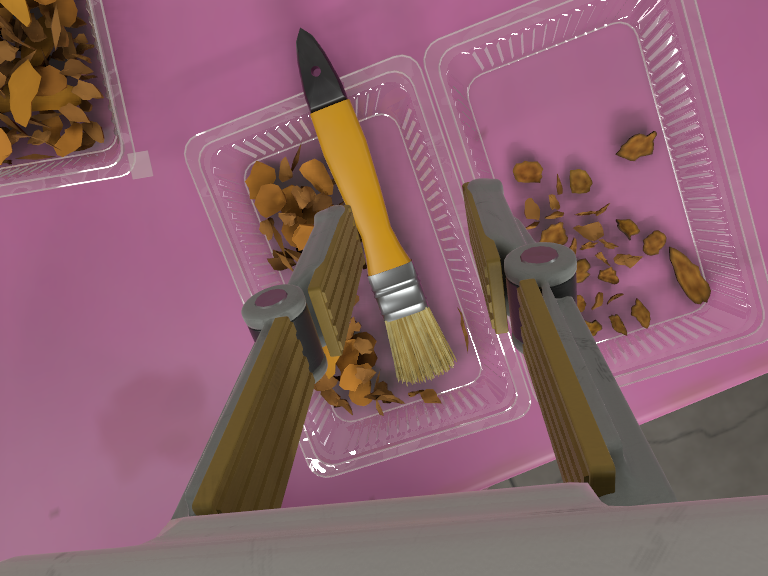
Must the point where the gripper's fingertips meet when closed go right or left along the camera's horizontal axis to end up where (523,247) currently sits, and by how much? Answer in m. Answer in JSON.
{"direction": "right", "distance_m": 0.026}

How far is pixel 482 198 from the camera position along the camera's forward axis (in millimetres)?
160

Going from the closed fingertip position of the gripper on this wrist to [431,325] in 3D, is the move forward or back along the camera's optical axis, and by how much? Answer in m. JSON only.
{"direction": "forward", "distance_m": 0.122}

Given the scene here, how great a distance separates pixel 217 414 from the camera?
1.080 ft

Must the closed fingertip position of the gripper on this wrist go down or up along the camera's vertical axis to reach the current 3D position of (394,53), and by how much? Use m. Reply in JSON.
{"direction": "up", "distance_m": 0.119}

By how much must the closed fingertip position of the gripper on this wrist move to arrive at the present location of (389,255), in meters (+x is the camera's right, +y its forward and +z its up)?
(-0.006, 0.111, 0.004)

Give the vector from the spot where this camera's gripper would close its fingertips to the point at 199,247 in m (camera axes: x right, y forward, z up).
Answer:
(-0.123, 0.141, 0.011)

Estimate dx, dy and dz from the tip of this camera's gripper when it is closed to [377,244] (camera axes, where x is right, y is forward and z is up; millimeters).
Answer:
(-13, 110, 10)

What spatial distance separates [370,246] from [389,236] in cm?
1.2

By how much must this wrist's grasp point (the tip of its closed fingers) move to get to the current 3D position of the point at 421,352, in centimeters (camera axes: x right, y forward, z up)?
(1.3, 12.6, -5.2)

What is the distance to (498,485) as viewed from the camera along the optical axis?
3.656 ft

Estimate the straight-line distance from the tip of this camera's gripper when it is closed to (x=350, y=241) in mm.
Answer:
21

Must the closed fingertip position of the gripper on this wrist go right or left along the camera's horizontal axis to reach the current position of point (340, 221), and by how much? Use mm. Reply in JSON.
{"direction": "left", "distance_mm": 24}

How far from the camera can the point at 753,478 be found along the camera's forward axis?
3.546 feet

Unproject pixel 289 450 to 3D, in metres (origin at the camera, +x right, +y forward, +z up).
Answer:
(-0.021, 0.114, -0.036)

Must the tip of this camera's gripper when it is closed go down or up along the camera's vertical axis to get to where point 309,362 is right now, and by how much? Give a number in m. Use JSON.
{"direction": "down", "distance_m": 0.034}

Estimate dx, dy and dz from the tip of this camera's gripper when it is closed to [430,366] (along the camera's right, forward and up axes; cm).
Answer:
(1.9, 13.4, -6.1)

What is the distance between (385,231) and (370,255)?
16 mm

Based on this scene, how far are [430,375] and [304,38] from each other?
0.642ft

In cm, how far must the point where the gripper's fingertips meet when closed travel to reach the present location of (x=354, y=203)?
11.1
